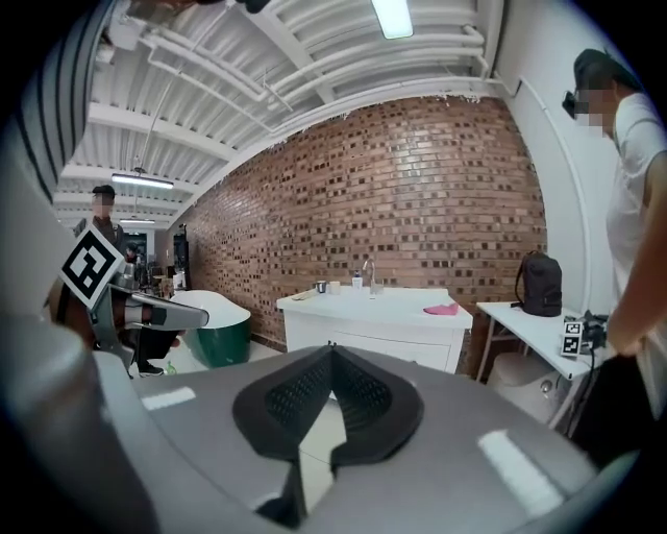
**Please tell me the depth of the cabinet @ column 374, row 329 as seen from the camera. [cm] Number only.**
70.8

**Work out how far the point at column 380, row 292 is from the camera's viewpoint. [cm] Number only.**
110.3

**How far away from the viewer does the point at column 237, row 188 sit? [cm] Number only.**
186.3

